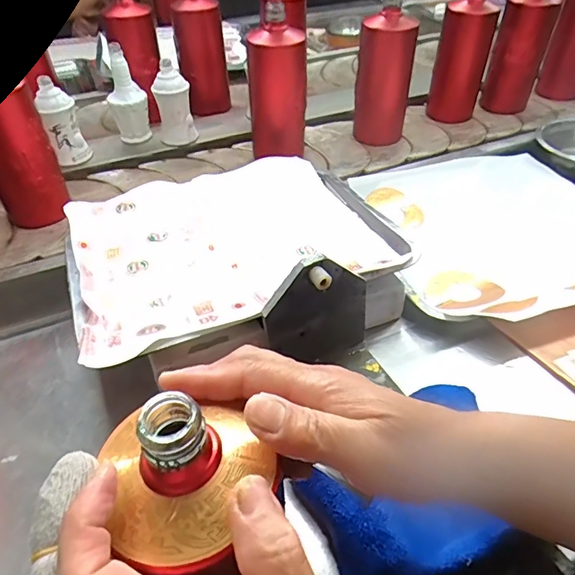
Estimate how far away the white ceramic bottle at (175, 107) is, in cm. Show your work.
Edges: (165, 58), (181, 146)
True size ≈ 14.2 cm
Size in the image = √((181 - 165)² + (146 - 58)²) = 89 px
Focal length ≈ 470 px
Distance from the camera = focal length · true size / size in the image = 470 · 14.2 / 89 = 75.0 cm
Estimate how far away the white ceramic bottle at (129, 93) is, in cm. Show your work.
Edges: (108, 44), (145, 142)
True size ≈ 16.6 cm
Size in the image = √((145 - 108)² + (142 - 44)²) = 105 px
Distance from the camera = focal length · true size / size in the image = 470 · 16.6 / 105 = 74.3 cm
